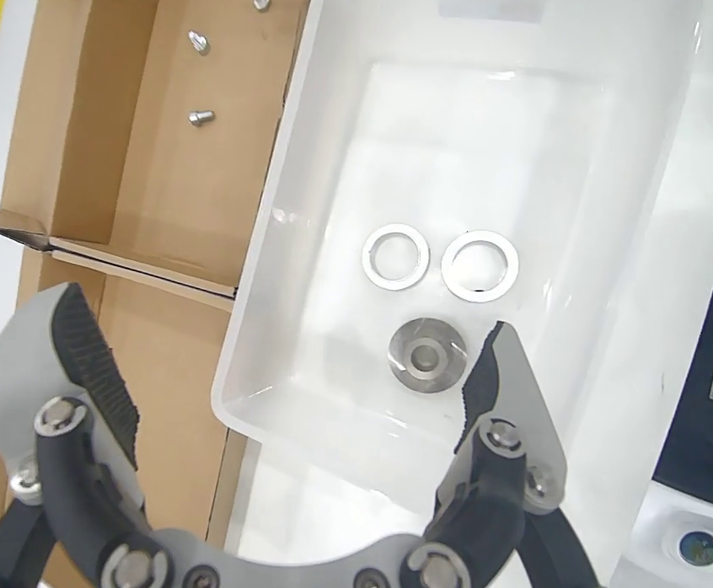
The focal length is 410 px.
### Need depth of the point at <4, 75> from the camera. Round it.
1.37 m.

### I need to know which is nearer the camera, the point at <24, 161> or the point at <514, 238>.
The point at <514, 238>.

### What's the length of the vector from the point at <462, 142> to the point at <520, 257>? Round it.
0.09 m.

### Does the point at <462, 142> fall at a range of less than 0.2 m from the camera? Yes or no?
No.

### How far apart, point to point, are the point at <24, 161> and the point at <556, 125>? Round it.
0.61 m.

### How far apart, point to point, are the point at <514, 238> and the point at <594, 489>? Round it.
0.18 m.

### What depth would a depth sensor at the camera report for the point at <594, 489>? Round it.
0.29 m.

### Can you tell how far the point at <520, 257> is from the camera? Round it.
0.31 m.

